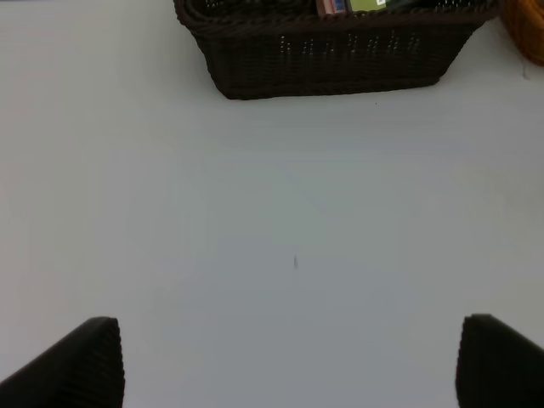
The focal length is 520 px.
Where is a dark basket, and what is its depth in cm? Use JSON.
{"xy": [267, 48], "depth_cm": 46.3}
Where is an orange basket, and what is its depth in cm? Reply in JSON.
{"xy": [522, 14], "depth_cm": 54.5}
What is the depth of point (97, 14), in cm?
60.9
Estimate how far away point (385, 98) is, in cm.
52.2
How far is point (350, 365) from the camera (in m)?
0.366
